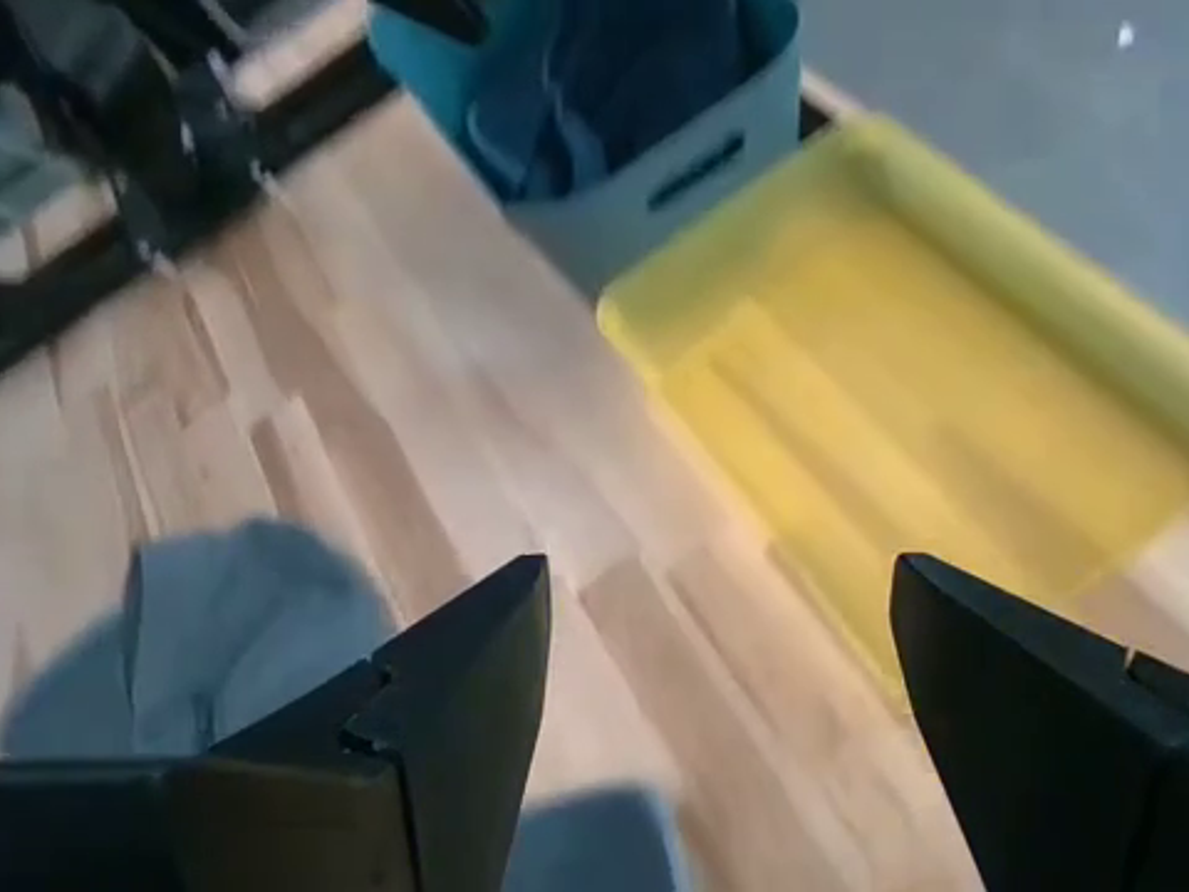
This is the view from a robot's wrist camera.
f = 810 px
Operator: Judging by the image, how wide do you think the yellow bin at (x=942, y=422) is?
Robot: About 8.0 in.
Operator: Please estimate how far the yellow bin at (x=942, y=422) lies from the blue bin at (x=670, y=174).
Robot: About 7.4 in.
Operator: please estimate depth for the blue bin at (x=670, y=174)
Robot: About 15.8 in.
